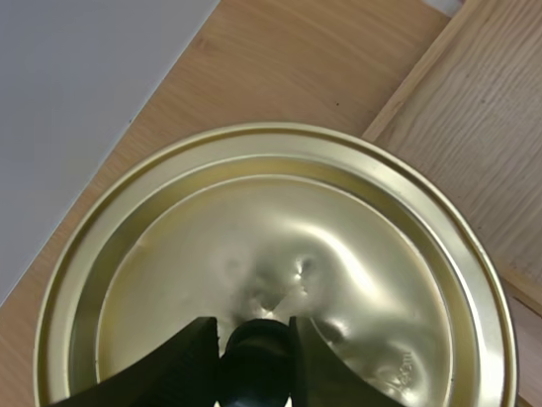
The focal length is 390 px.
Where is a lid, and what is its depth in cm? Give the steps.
Location: (280, 222)
Opposite edges: (65, 249), (508, 314)
Apparent size = √((508 - 65)² + (314 - 249)²) = 448 px
Real size ≈ 15.3 cm
Depth = focal length × real size / apparent size = 390 × 15.3 / 448 = 13.3 cm
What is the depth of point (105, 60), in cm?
29.1
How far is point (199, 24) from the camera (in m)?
0.278
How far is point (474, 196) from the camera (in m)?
0.232
